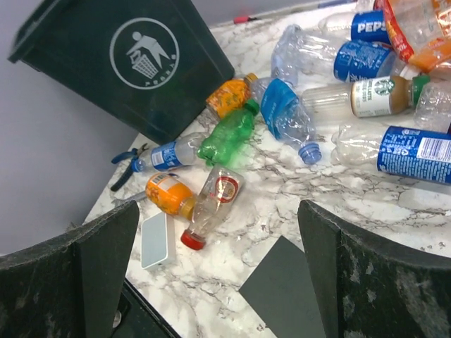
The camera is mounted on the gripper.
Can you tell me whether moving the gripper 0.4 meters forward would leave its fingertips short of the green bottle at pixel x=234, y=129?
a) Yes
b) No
b
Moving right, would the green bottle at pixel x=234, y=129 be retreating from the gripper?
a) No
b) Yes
b
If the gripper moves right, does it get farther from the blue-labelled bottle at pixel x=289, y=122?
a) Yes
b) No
b
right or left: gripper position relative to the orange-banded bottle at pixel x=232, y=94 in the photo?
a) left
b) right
a
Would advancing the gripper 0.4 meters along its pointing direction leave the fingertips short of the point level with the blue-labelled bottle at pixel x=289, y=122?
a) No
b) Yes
a
